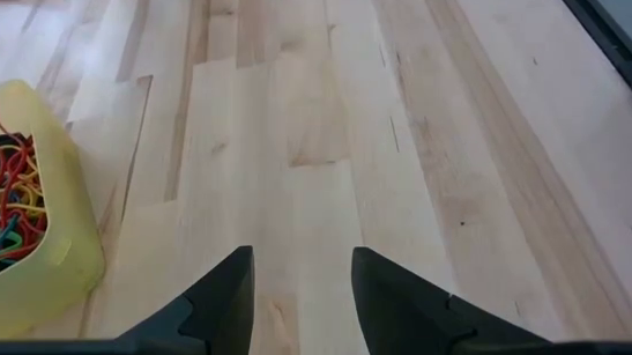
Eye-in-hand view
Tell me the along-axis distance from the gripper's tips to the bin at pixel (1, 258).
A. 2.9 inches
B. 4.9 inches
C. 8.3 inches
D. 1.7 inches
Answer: B.
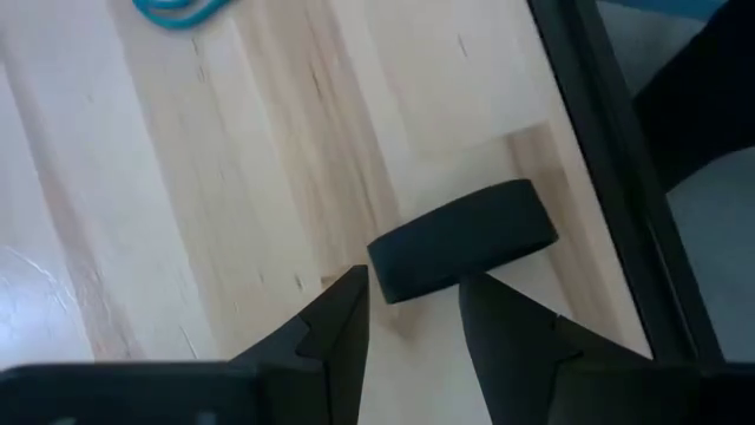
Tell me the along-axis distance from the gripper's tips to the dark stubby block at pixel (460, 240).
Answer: 0.3 inches.
